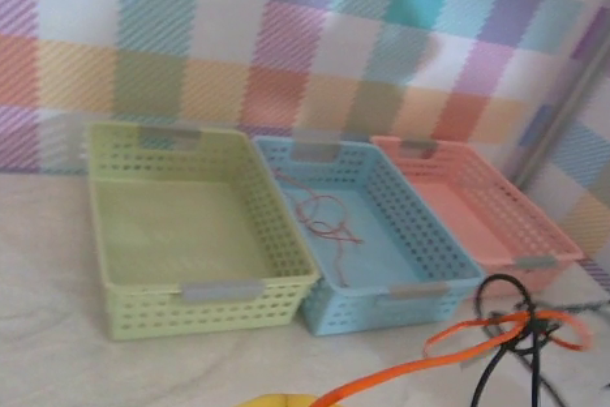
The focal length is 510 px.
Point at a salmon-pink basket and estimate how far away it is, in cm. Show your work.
Pixel: (497, 223)
Edges: (414, 141), (553, 280)
Size in pixels = sqrt((553 - 414)**2 + (280 - 141)**2) = 197 px
Actual size ~ 30.2 cm
Depth = focal length * actual size / size in pixels = 510 * 30.2 / 197 = 78.2 cm
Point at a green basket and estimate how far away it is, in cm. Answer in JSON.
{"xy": [202, 249], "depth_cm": 61.6}
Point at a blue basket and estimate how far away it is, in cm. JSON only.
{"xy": [385, 295], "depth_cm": 52.5}
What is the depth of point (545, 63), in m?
0.862
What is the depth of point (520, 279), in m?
0.684
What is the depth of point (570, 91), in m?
0.905
